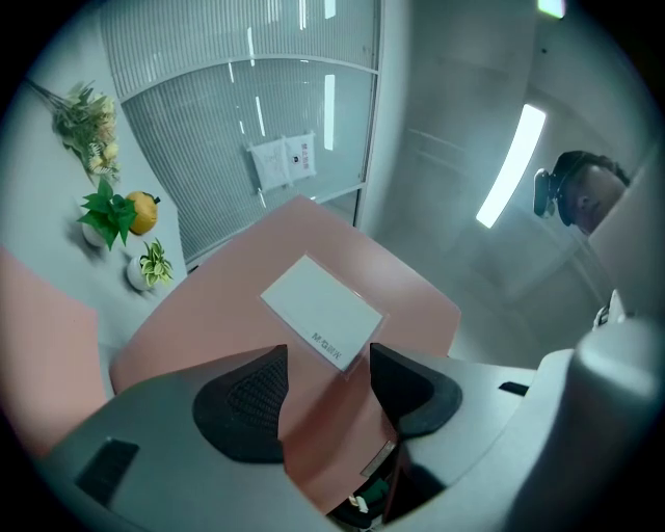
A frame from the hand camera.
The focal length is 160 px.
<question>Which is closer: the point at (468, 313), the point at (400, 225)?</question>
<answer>the point at (468, 313)</answer>
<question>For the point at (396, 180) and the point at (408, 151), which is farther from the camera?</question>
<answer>the point at (396, 180)</answer>
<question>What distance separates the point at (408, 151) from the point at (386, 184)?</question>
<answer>0.54 m</answer>
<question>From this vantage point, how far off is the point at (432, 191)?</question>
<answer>1.82 m</answer>
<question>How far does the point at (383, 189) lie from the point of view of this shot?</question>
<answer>1.95 m</answer>
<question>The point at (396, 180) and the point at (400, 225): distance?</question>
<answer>0.96 m</answer>
